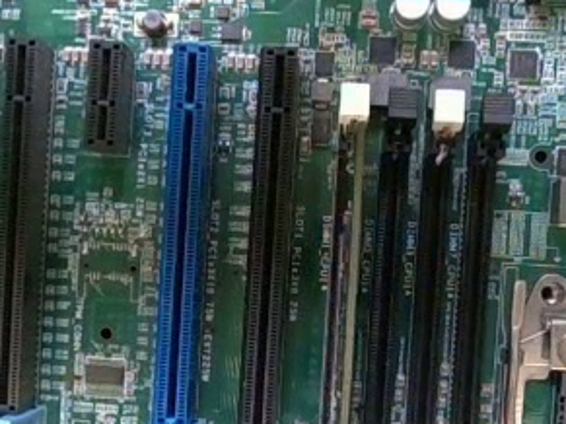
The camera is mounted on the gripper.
Tell me if the motherboard @ column 100, row 337 is beyond 0.075 m from the camera. True or false? -> true
So how far away from us is the white latch @ column 356, row 104 in this picture? -> 0.169 m
How far back from the lens is the point at column 205, row 349? -> 0.186 m
